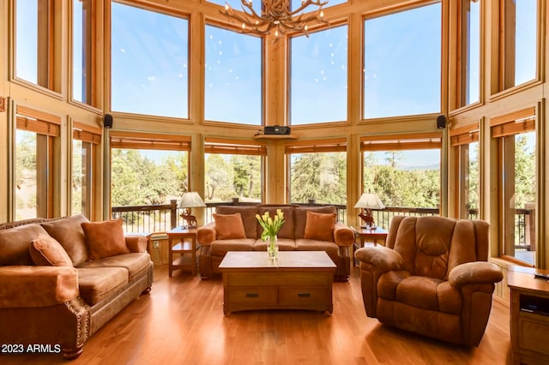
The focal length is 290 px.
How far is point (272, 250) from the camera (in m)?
3.207
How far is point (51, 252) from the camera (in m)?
2.428
